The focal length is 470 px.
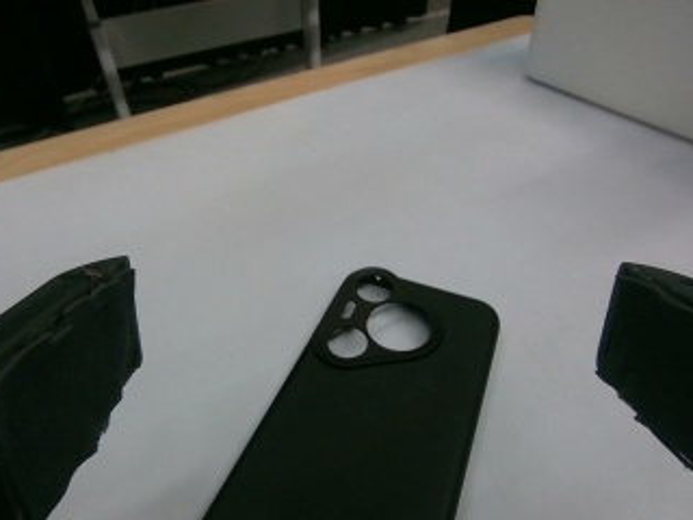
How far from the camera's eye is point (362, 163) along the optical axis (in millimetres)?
339

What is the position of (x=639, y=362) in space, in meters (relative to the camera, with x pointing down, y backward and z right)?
(0.018, -0.084, 0.051)

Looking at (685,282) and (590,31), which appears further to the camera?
(590,31)

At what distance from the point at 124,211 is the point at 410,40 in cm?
238.4

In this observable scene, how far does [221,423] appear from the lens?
0.19 meters

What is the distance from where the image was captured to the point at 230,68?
6.937 ft

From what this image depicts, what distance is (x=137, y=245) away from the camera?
27.1 cm

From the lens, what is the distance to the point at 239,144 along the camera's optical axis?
36.0 centimetres

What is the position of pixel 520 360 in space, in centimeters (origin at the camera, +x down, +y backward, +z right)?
(4.5, -21.5, 7.8)

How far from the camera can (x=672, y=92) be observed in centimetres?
35.3

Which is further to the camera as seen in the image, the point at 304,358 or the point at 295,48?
the point at 295,48

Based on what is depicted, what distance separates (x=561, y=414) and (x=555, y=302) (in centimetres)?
6.5

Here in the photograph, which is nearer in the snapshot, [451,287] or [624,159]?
[451,287]

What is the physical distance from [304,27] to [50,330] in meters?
1.92

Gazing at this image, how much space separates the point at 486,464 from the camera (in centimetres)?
17.9

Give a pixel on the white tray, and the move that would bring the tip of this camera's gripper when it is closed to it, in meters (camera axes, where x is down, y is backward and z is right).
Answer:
(665, 74), offset (-0.143, -0.238, 0.228)

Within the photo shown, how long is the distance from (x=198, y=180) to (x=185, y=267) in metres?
0.09

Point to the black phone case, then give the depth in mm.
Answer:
(364,423), 180 mm

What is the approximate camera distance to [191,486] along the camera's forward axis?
0.17m
